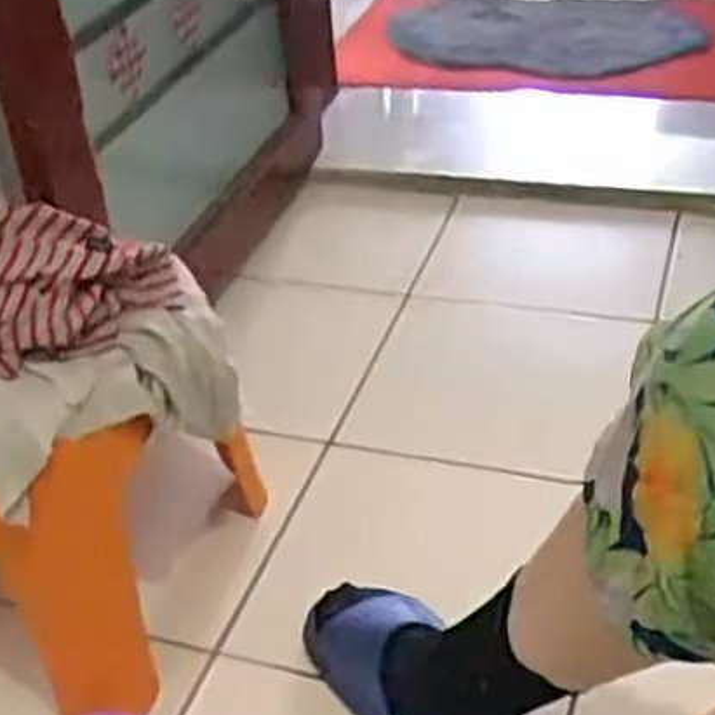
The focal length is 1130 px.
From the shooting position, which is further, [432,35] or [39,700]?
[432,35]

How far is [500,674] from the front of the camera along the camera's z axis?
803mm

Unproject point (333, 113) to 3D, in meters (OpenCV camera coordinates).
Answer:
(-0.037, -0.363, 1.712)

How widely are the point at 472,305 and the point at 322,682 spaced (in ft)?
1.761

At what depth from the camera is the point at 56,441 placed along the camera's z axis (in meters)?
0.769

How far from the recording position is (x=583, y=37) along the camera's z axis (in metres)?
1.720

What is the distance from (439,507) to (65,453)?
1.711ft

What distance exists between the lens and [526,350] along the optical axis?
4.294 ft

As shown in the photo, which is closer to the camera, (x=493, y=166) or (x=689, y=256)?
(x=689, y=256)

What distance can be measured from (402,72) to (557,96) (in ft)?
0.788

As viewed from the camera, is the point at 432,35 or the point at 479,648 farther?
the point at 432,35

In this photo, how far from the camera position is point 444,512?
120.1 centimetres

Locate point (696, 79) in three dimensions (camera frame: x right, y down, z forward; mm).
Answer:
(501, -411, 1726)

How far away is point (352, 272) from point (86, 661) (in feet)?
2.661

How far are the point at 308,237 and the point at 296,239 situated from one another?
0.055ft

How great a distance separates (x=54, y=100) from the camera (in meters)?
0.999

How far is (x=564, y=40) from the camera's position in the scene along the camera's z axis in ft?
5.694

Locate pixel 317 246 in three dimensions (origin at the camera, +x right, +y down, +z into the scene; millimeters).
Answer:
(-55, -152, 1556)

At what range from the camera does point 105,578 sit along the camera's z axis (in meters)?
0.846

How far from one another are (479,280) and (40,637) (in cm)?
68.3

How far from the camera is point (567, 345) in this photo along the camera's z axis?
4.276 feet

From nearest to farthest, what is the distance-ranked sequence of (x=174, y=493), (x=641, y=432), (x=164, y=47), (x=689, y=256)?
(x=641, y=432)
(x=164, y=47)
(x=174, y=493)
(x=689, y=256)

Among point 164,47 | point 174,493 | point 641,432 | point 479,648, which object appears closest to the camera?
point 641,432
